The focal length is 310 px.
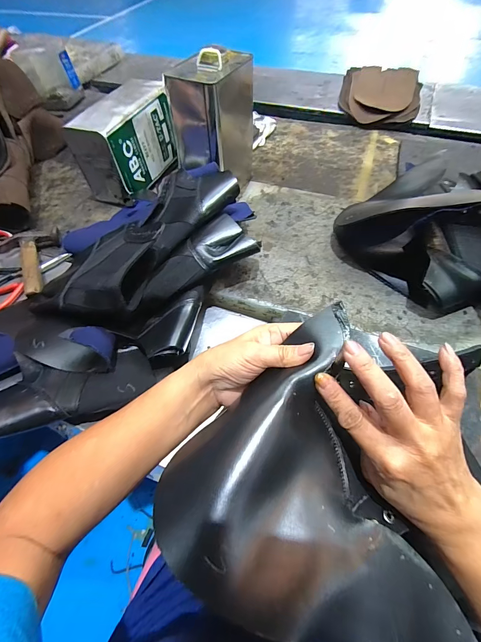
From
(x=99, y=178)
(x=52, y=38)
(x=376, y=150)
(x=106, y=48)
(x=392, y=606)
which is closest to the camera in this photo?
(x=392, y=606)

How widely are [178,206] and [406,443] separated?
0.450 m

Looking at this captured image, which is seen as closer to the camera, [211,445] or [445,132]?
[211,445]

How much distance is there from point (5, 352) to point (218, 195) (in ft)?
1.258

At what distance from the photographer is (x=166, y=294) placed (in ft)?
1.396

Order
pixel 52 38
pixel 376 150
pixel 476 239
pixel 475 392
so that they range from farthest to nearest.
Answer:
pixel 52 38 > pixel 376 150 > pixel 476 239 > pixel 475 392

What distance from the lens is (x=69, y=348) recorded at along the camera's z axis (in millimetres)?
430

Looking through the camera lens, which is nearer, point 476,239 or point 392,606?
point 392,606

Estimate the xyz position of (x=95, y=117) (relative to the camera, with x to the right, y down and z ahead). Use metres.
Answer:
(-0.267, -0.373, 0.574)

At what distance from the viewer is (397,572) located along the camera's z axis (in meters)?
0.202

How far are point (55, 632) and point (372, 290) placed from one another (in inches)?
48.70

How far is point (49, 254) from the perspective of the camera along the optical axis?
2.001 feet

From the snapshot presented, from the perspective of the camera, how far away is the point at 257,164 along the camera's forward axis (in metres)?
0.771

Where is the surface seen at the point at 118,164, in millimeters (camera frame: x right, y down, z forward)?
(-235, -301, 601)

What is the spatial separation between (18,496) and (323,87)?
4.156ft

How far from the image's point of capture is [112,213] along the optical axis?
0.678 meters

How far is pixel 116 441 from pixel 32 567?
0.316 feet

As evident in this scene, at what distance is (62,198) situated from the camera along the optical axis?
0.715 m

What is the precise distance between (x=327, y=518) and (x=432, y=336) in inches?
12.27

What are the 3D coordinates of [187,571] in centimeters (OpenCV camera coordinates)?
(-3.4, 16.2, 20.2)

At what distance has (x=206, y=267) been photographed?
17.22 inches

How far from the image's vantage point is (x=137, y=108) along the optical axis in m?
0.603

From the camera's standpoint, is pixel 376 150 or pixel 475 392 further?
pixel 376 150
